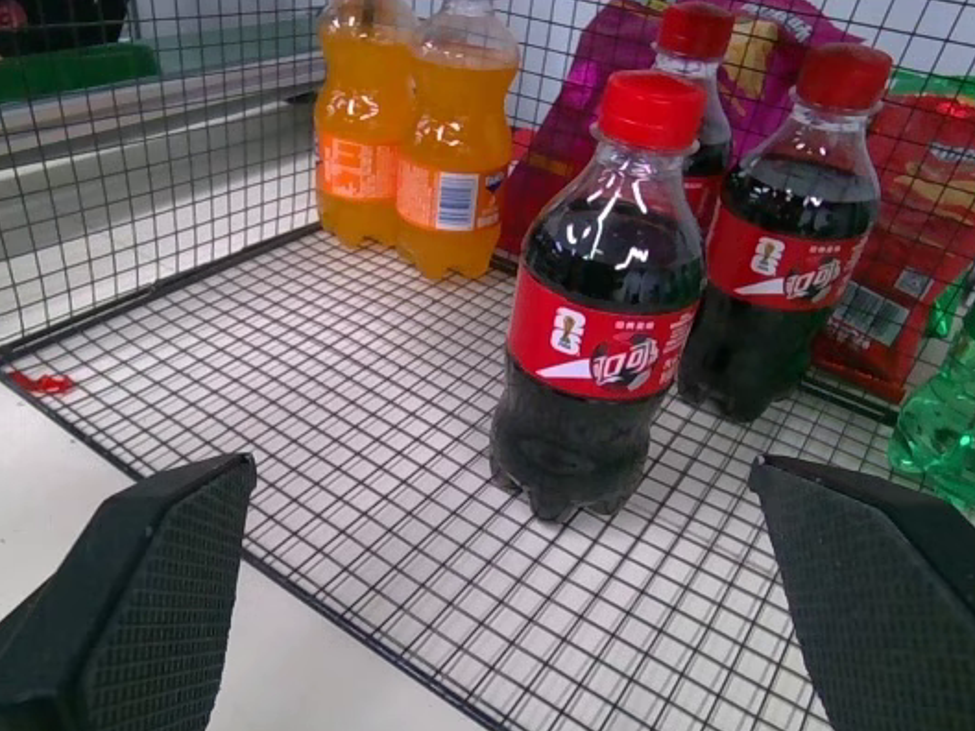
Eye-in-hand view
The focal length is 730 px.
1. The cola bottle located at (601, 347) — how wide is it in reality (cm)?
6 centimetres
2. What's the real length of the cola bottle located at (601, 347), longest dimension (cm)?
15 centimetres
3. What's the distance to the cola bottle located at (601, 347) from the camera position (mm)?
234 millimetres
